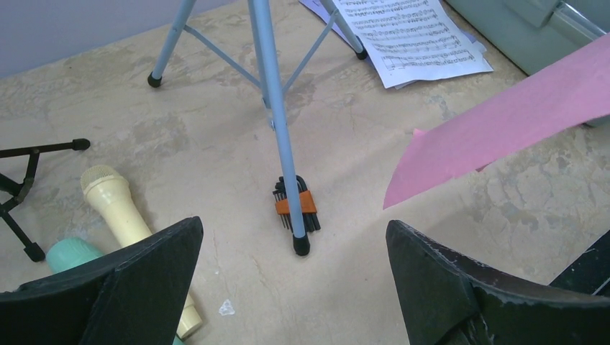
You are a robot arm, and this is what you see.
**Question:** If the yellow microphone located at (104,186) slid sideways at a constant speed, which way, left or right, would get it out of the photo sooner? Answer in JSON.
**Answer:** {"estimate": "left"}

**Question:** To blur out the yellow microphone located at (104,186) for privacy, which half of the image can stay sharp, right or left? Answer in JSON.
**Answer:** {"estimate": "right"}

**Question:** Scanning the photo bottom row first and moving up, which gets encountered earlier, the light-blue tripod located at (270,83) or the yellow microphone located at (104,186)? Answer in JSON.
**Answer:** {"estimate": "the yellow microphone"}

